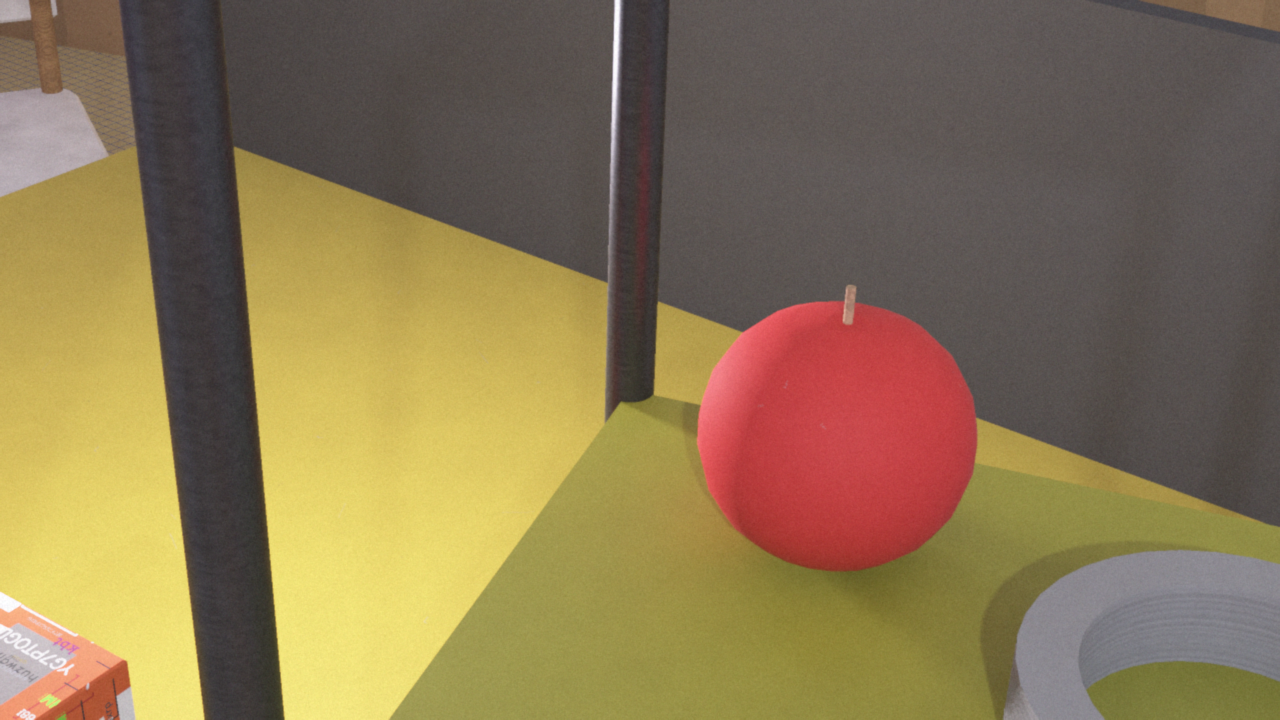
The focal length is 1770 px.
**Report the depth value at point (727, 530).
A: 323 millimetres
B: 214 millimetres
C: 490 millimetres**
C

**farther from camera: point (512, 686) than point (978, 469)?
A: No
B: Yes**
A

**Which lies at a shorter distance from the camera: point (1163, 540) or point (335, 130)?
A: point (1163, 540)
B: point (335, 130)**
A

**How much distance separates the camera from point (638, 130)?
A: 1199 millimetres
B: 503 millimetres
C: 776 millimetres**
B

**How far into the scene is point (994, 611), counting from the camera?
A: 1590 millimetres
B: 856 millimetres
C: 461 millimetres**
C

**How much distance lies between point (978, 469) and point (512, 686), point to point?
A: 166 millimetres
B: 94 millimetres
C: 54 millimetres
D: 31 millimetres**
A

